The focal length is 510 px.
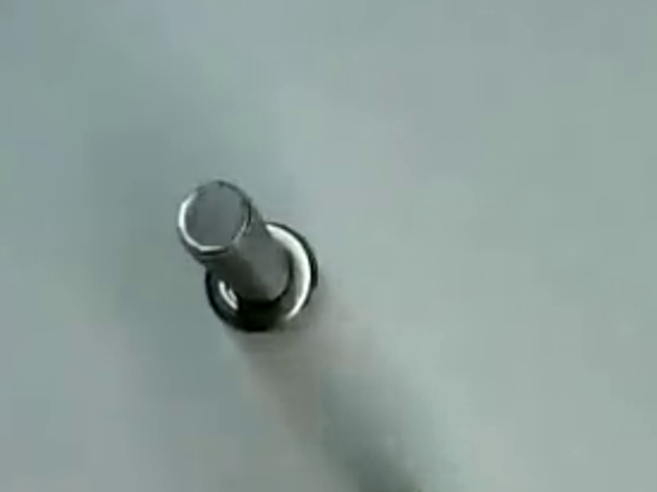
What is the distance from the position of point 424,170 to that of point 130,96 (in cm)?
13.6

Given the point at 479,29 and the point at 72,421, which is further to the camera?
the point at 479,29

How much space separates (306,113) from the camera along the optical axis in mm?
199

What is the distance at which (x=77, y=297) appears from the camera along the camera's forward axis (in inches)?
7.23

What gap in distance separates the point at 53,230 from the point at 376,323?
0.142m

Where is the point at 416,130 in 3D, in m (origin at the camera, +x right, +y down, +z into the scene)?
(0.033, -0.046, 0.192)

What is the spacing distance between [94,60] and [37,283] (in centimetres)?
11.4

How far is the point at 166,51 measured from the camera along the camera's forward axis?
22.0 cm

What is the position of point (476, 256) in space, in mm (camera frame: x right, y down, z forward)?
(52, 3, 173)

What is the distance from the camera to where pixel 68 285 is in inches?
7.31

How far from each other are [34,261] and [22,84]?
109 millimetres

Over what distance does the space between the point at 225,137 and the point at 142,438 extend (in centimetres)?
11.9

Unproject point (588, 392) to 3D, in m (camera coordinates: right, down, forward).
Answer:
(0.090, 0.049, 0.154)

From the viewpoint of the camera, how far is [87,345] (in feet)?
0.580

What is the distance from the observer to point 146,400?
0.168 metres

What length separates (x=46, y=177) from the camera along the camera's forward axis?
0.205 m

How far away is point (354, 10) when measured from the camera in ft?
0.712

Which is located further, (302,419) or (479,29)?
(479,29)

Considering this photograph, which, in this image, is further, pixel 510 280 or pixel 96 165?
pixel 96 165

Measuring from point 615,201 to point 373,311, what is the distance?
0.345ft

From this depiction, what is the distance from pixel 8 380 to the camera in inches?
6.93
